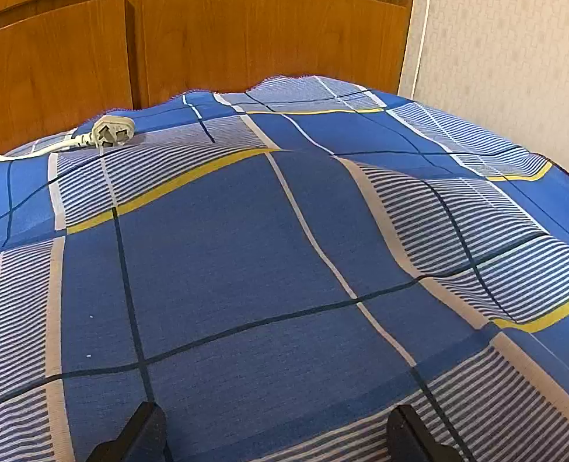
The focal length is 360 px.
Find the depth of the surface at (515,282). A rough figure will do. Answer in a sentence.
The surface at (515,282) has a depth from the camera of 17 centimeters.
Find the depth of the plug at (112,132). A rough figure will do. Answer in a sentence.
The plug at (112,132) has a depth from the camera of 27 centimeters.
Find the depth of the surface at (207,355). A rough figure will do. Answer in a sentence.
The surface at (207,355) has a depth from the camera of 13 centimeters.
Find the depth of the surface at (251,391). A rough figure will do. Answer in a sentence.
The surface at (251,391) has a depth from the camera of 12 centimeters.
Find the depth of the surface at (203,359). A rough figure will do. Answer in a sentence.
The surface at (203,359) has a depth from the camera of 13 centimeters.
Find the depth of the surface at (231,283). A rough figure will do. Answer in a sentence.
The surface at (231,283) has a depth from the camera of 16 centimeters.
